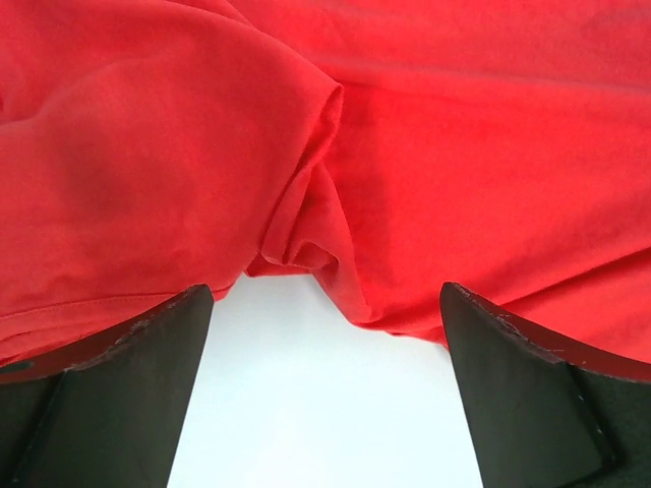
Compared with the fingertips, the red cloth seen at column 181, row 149 sits off to the side by 6.7 centimeters left.
The scene depth at the red cloth is 18.7 centimeters.
